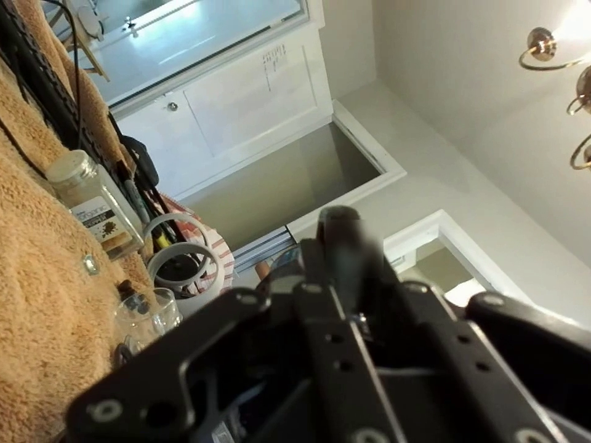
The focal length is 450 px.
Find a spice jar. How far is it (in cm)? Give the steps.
Pixel: (82, 185)
Edges: (60, 158), (136, 250)
Size in the image = sqrt((136 - 60)^2 + (250 - 158)^2) = 119 px
True size: about 11.1 cm
Distance from the camera = focal length * true size / size in the image = 450 * 11.1 / 119 = 42.0 cm
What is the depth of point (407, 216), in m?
3.381
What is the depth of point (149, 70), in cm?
366.5
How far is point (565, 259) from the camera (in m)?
2.872
